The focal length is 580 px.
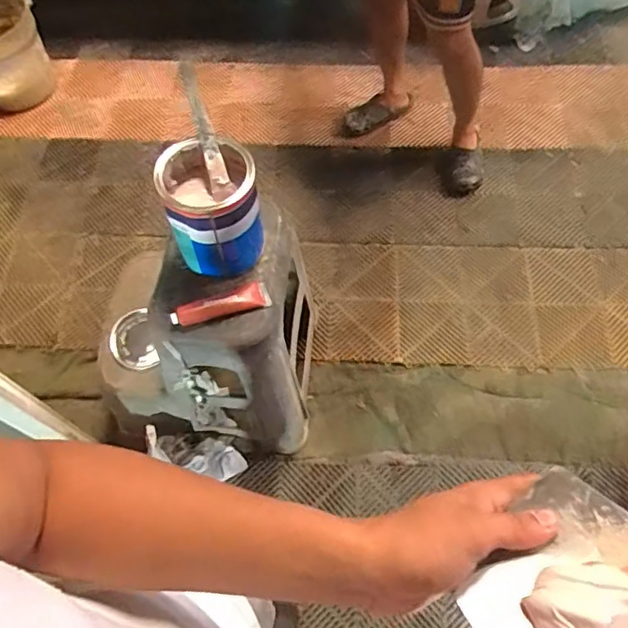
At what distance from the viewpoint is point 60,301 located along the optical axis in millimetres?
1717

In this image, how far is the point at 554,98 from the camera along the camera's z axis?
2.048 metres

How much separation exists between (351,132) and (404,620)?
5.002 feet

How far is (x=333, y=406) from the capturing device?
5.193 feet

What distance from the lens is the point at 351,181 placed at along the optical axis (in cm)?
194.7

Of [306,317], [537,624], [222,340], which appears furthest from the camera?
[306,317]

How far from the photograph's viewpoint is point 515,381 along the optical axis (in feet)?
5.197

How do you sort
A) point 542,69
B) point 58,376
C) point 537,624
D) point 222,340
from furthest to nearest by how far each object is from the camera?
point 542,69 > point 58,376 > point 222,340 > point 537,624

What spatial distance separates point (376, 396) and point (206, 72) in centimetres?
136.6

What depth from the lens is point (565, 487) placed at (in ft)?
1.297

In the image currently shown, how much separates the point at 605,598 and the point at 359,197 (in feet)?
5.429

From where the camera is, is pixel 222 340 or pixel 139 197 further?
pixel 139 197

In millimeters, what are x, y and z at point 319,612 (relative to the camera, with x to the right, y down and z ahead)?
(12, 676, 1320)

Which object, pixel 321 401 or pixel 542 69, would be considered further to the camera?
pixel 542 69

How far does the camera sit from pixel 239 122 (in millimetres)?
2050

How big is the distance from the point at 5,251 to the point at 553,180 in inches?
68.87

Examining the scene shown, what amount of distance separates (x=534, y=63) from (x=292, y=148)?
98.8cm

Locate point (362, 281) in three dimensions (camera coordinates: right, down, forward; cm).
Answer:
(14.5, -9.8, 173.8)

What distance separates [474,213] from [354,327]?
543mm

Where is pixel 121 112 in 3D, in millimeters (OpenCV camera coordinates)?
(-687, -716, 2070)

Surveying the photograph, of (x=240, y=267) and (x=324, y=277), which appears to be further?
(x=324, y=277)

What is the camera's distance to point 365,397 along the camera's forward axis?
1578 millimetres

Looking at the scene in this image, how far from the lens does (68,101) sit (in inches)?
80.94
